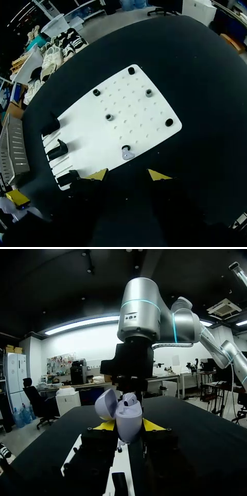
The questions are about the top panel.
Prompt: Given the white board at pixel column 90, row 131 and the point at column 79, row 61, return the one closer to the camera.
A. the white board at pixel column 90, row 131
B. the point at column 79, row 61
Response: A. the white board at pixel column 90, row 131

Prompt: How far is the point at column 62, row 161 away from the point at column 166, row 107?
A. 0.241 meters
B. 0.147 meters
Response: A. 0.241 meters

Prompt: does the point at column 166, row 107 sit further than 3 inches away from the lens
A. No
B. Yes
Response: B. Yes

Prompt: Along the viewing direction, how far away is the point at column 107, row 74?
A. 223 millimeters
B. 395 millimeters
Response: A. 223 millimeters

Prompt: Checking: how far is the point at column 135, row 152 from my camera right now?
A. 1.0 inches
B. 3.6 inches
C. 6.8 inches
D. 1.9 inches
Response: C. 6.8 inches

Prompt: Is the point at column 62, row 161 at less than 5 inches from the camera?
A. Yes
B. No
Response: B. No

